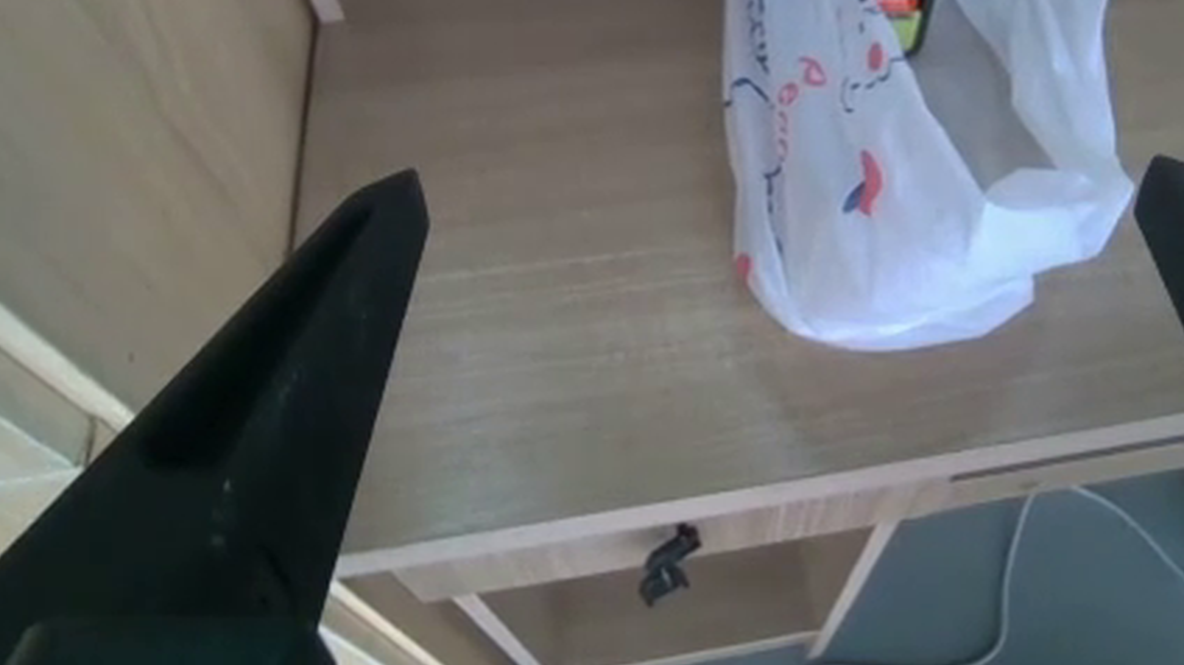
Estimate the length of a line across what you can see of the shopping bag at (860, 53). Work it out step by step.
Real span ~ 20.7 cm
Endpoints: (724, 62), (1103, 38)
Apparent span = sqrt((1103 - 724)**2 + (62 - 38)**2) = 380 px
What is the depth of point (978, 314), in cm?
39.0
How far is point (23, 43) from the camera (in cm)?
27.0
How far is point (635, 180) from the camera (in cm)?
49.6
